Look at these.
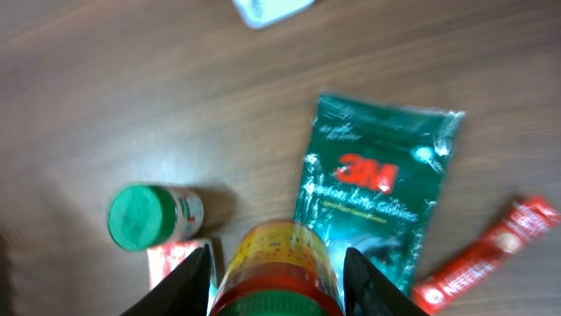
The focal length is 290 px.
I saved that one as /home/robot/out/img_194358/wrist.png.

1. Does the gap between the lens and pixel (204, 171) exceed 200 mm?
Yep.
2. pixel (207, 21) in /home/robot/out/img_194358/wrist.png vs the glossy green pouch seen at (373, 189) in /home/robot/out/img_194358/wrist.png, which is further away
Pixel (207, 21) in /home/robot/out/img_194358/wrist.png sits farther back.
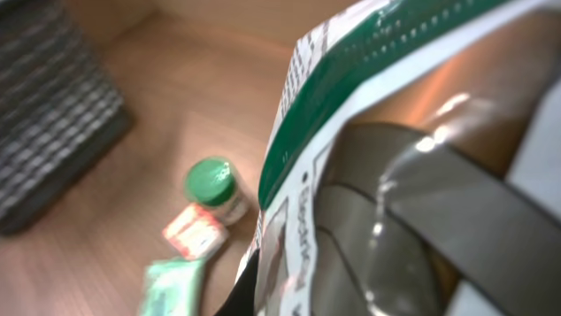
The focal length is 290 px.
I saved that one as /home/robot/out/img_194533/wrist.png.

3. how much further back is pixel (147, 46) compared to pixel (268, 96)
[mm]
Estimated 202 mm.
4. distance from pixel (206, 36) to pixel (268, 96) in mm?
Looks like 309 mm.
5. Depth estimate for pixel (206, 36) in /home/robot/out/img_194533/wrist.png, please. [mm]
738 mm.
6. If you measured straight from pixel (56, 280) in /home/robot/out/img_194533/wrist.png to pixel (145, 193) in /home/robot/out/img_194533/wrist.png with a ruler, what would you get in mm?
174 mm or so.
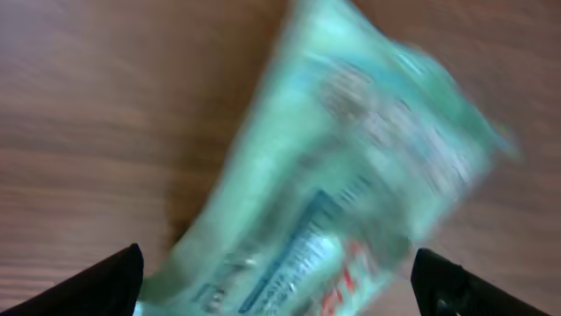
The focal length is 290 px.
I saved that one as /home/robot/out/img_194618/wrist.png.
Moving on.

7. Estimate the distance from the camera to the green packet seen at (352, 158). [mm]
Looks like 100 mm.
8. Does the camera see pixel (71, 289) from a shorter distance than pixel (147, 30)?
Yep.
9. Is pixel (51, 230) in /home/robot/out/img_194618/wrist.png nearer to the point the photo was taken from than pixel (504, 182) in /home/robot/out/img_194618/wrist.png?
Yep.
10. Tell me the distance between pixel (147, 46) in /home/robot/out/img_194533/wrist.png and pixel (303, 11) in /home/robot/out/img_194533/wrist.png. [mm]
About 459 mm apart.
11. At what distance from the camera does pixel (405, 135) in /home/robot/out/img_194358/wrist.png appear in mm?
292 mm from the camera.
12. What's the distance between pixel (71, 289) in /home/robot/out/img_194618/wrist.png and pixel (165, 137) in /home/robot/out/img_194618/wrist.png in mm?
Looks like 54 mm.
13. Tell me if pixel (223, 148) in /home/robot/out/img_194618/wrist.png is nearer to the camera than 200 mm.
Yep.
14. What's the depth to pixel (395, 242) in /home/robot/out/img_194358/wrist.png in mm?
Pixel (395, 242) in /home/robot/out/img_194358/wrist.png sits about 284 mm away.
